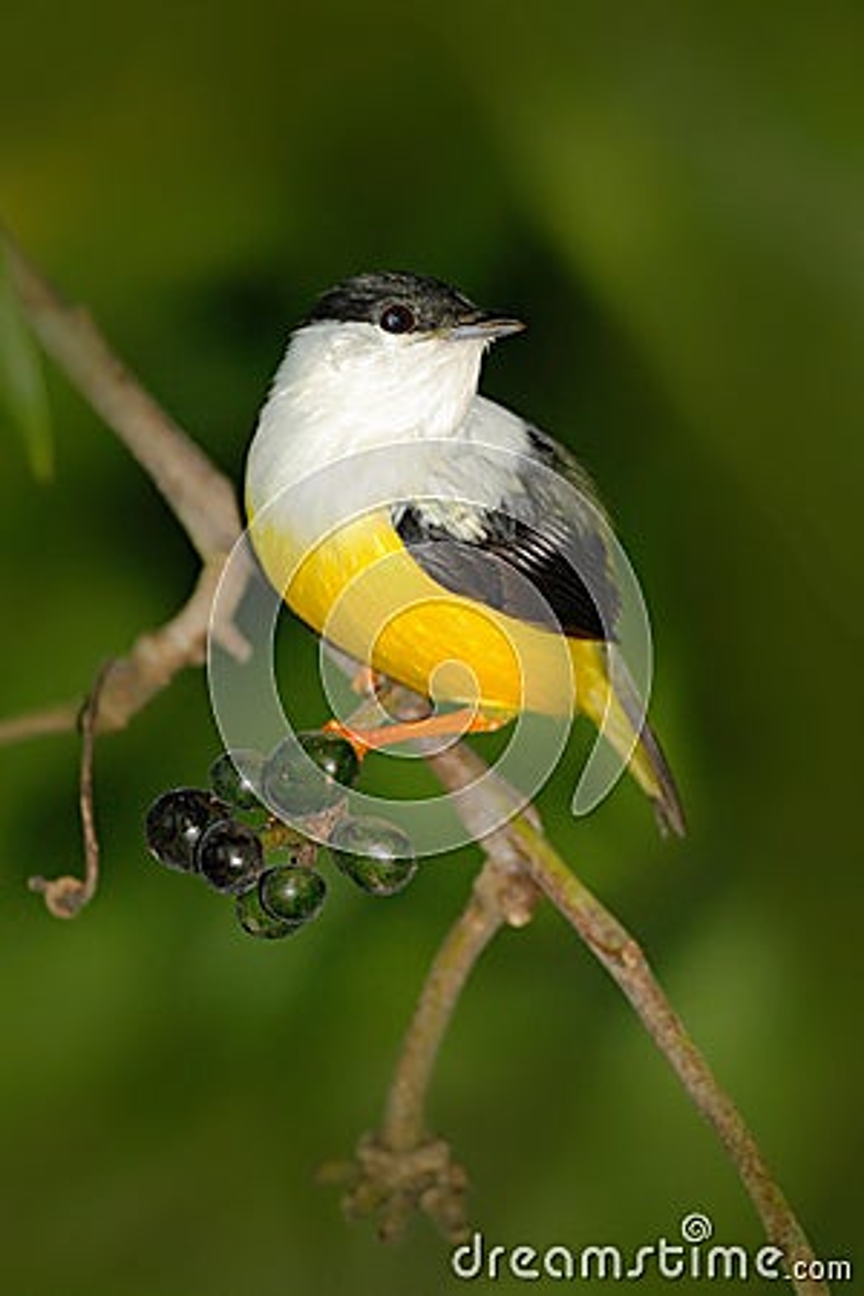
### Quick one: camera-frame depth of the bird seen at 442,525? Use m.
Around 0.446 m.

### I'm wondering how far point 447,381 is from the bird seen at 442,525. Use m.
Straight line: 0.022 m.

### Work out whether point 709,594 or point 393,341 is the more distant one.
I think point 709,594.

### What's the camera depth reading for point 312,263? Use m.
Depth: 0.516 m.

